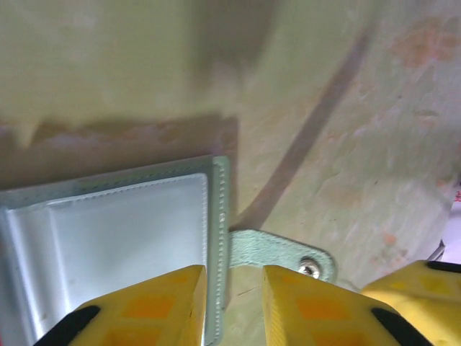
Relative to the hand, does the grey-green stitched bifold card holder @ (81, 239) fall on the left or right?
left
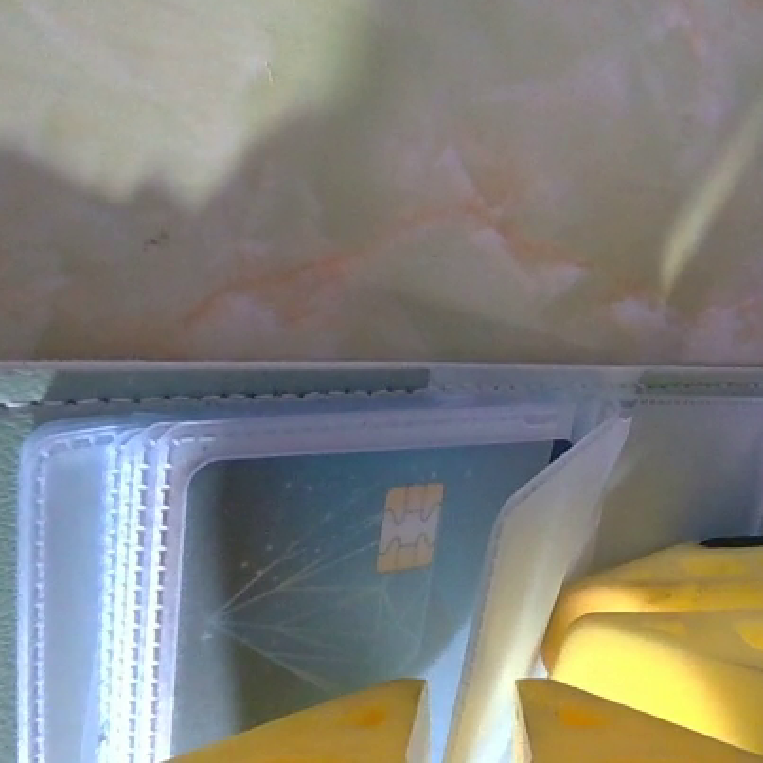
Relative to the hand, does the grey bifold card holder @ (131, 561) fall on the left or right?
left
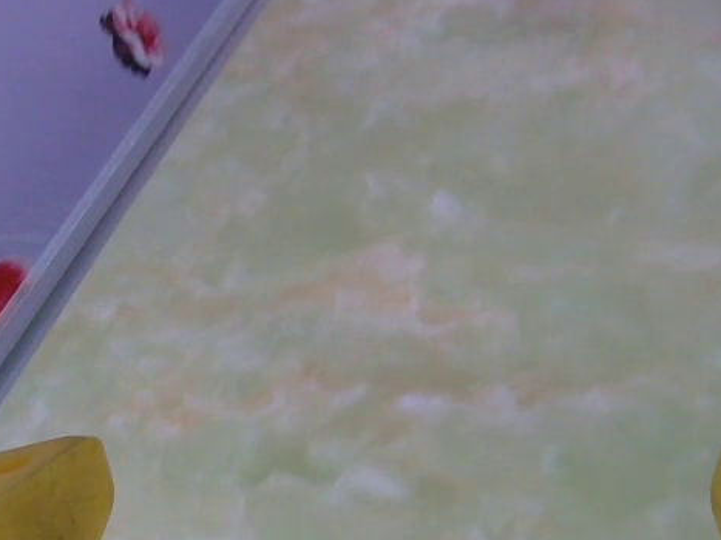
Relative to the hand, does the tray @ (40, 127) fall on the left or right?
left
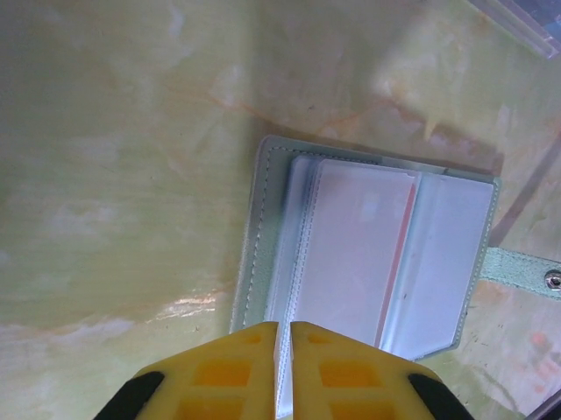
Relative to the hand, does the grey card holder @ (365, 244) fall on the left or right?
right
